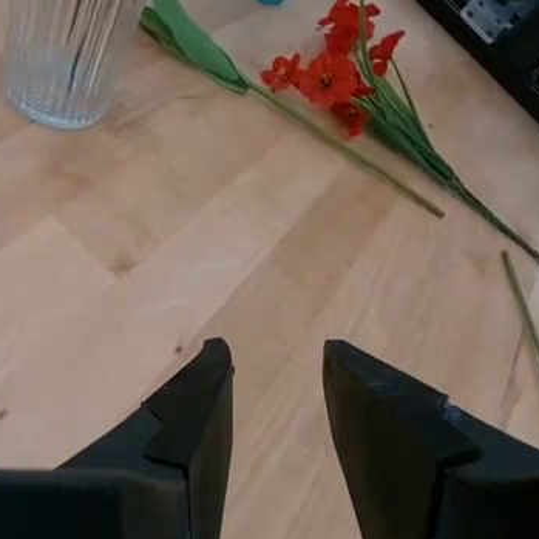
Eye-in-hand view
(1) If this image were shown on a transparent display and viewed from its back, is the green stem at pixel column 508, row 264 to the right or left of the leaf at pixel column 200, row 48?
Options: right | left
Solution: left
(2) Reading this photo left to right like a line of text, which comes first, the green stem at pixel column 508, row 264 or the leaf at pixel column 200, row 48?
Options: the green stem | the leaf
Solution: the leaf
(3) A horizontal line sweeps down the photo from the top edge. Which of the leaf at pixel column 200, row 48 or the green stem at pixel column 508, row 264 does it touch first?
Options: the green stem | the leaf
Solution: the leaf
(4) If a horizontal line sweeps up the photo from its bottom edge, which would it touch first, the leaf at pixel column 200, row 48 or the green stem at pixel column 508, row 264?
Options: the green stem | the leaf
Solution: the green stem
